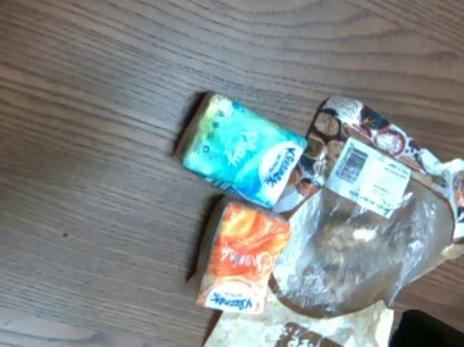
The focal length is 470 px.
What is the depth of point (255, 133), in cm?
30.4
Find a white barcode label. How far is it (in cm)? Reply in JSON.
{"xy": [371, 177], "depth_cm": 32.6}
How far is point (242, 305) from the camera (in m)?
0.326
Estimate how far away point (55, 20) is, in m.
0.298
